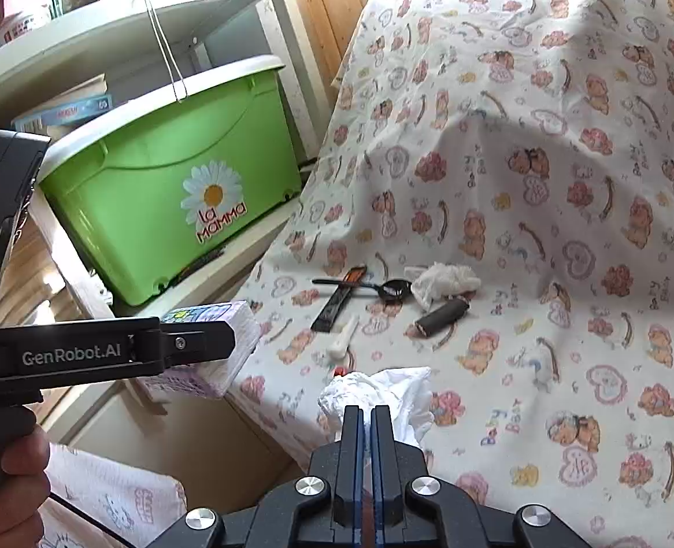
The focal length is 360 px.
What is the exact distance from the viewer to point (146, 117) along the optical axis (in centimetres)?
40.7

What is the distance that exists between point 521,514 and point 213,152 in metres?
0.565

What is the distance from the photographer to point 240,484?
1.911ft

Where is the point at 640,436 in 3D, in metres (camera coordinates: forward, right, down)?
(0.147, 0.194, 0.096)

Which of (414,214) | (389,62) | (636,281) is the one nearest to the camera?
(636,281)

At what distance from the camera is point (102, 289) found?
42.2cm

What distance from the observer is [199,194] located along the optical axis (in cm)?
51.3

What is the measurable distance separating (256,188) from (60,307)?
0.372m

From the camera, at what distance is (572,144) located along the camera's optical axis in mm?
236

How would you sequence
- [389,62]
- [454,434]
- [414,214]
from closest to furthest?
1. [454,434]
2. [414,214]
3. [389,62]

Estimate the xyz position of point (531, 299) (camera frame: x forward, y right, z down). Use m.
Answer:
(0.286, 0.174, 0.019)

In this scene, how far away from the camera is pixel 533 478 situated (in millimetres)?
160

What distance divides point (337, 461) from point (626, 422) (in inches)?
8.22

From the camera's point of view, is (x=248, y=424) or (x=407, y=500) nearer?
(x=407, y=500)

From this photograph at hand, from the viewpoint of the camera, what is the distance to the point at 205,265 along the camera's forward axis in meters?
0.537

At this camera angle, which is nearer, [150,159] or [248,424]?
[150,159]

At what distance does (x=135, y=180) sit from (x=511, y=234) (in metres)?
0.465

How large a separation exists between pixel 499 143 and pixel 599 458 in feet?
0.857

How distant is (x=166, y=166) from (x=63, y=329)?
1.443ft

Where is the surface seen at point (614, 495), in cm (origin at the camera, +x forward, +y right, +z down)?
(12.6, 15.9, 12.1)

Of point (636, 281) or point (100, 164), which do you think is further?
point (100, 164)

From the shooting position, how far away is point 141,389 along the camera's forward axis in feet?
1.343

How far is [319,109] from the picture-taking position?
1.969 ft
